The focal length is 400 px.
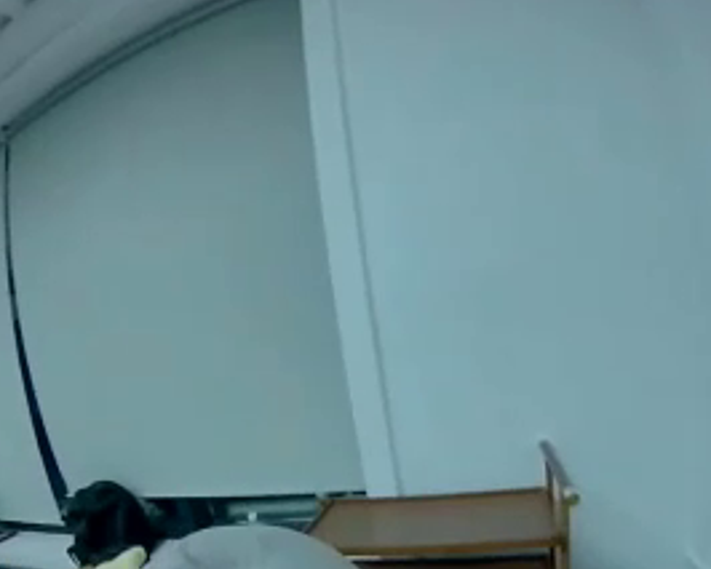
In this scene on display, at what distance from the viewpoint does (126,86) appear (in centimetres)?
176.1

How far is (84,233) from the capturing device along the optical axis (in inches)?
69.46

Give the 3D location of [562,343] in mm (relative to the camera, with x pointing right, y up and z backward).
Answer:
(565, -140, -1011)

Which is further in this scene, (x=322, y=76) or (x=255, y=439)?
(x=255, y=439)

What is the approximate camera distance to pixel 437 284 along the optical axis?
1133 mm

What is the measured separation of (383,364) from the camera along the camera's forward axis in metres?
1.157

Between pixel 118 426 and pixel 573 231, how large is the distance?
1.935 metres

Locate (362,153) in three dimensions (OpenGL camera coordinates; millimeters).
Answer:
(14, 388, -1236)

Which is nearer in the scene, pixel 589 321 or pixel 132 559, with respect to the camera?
pixel 132 559

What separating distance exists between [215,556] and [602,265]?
1.174 meters

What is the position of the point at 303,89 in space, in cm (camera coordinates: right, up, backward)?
(-19.6, 70.5, -149.2)

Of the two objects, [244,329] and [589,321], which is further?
[244,329]

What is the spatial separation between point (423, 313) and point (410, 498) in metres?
0.557

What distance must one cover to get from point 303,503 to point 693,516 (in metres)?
1.394

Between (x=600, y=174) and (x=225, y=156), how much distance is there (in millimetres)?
1261

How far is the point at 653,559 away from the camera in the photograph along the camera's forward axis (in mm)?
822

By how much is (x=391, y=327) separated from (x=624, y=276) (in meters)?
0.673

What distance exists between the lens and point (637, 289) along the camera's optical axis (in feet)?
3.157

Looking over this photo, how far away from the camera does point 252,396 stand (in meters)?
1.441

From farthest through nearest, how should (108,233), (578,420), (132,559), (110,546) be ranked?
(108,233), (110,546), (578,420), (132,559)

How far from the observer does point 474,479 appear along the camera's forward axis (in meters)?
1.039

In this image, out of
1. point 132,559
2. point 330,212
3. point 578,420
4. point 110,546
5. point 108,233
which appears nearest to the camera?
point 132,559

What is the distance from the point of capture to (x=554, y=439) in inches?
38.69
